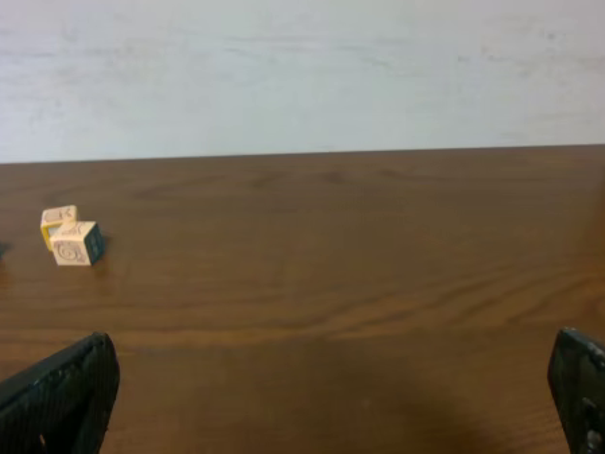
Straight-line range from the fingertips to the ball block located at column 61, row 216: 0.40 m.
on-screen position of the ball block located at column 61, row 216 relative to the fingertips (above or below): Above.
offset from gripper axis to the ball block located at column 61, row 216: 0.25 m left and 0.10 m down.
